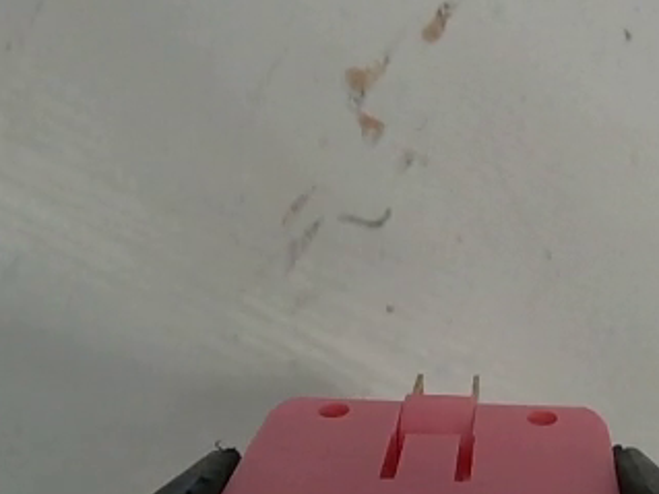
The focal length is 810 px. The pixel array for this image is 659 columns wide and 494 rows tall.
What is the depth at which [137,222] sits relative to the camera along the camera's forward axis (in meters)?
0.23

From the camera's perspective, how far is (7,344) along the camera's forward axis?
8.73 inches

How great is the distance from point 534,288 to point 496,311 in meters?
0.01

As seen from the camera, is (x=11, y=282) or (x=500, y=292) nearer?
(x=11, y=282)

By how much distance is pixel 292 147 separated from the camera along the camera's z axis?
242 mm

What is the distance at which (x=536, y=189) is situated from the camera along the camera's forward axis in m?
0.26

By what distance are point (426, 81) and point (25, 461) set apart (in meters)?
0.16

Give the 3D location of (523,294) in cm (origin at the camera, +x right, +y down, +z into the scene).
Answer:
(6.2, 1.5, 25.2)

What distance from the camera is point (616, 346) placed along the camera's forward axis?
25.7 centimetres

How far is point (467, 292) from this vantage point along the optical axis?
248 mm

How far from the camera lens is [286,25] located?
246 millimetres

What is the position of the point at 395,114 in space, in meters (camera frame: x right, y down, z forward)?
(0.021, -0.040, 0.250)

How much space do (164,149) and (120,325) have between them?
0.05 meters

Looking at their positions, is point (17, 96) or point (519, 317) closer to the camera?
point (17, 96)

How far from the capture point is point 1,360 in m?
0.22

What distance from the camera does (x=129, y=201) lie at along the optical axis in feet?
0.76

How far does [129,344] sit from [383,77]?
107 millimetres

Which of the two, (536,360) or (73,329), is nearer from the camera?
(73,329)

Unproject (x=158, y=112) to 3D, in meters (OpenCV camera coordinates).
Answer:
(-0.045, -0.036, 0.236)

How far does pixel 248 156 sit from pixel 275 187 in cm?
1.1

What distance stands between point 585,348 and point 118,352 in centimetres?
14.2
